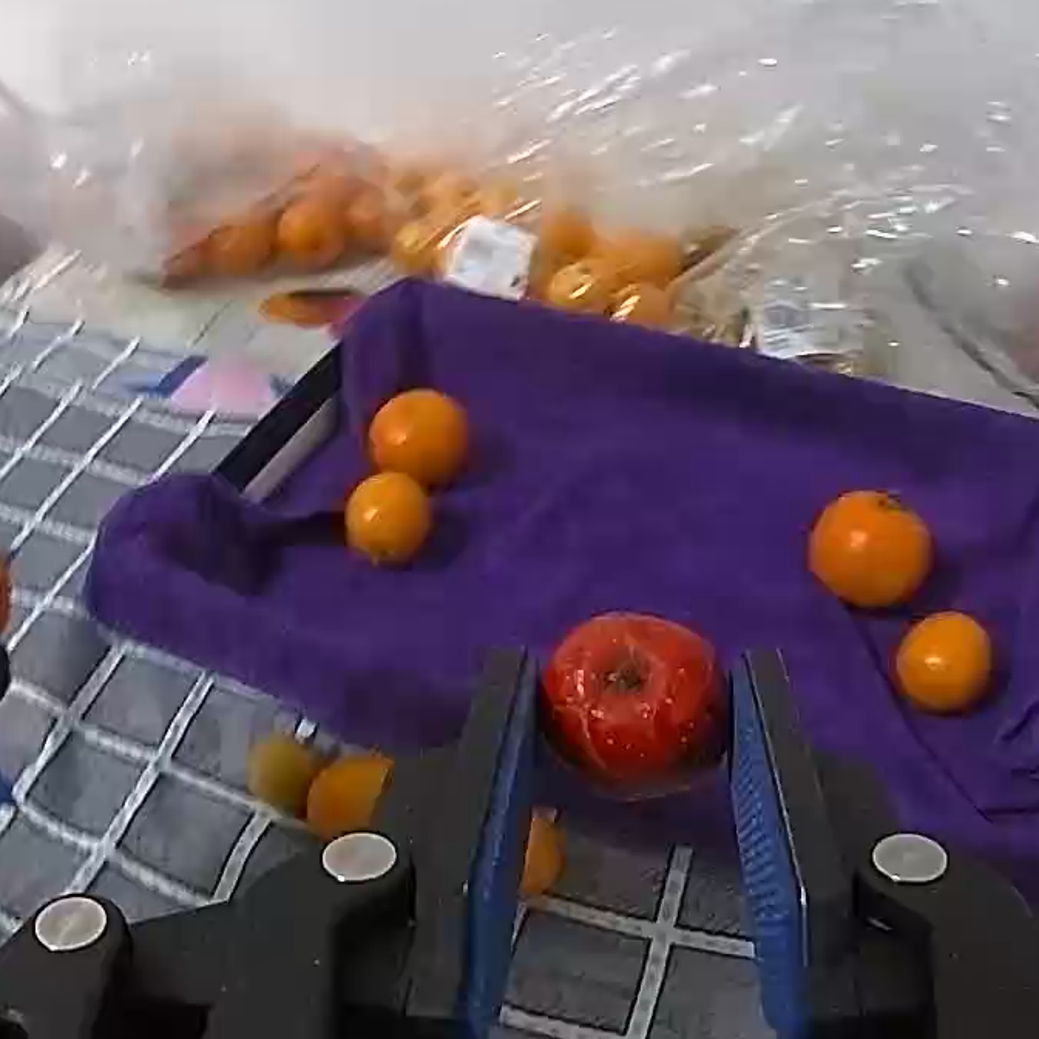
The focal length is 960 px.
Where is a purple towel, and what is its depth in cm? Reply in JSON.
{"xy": [664, 467], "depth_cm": 39.5}
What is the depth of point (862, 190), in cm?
40.7
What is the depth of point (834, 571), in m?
0.33
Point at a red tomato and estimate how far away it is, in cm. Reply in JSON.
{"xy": [633, 695], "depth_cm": 10.4}
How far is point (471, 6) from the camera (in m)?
0.51
